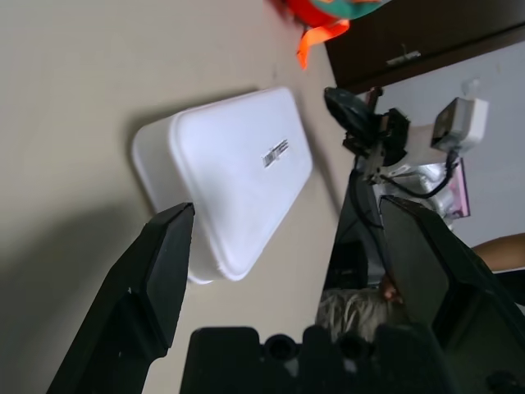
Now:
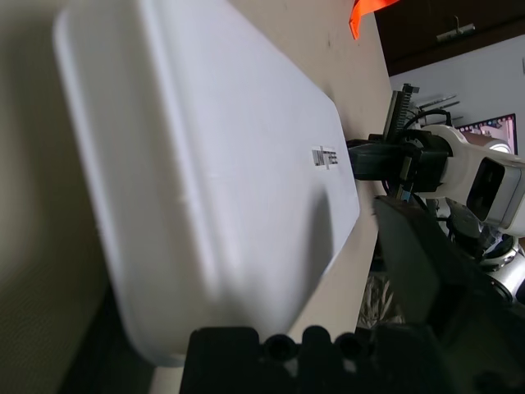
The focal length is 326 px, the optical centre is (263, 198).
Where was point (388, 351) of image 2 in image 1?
on the gripper
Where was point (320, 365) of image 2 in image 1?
on the gripper
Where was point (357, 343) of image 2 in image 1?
on the gripper
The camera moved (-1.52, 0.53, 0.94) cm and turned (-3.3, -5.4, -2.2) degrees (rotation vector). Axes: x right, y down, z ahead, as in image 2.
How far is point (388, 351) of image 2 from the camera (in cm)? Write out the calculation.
Match in image 1: it moves with the camera, so can't triangulate
Depth ≈ 6.1 cm
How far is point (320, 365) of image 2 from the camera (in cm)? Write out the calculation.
Match in image 1: it moves with the camera, so can't triangulate
Depth ≈ 6.0 cm
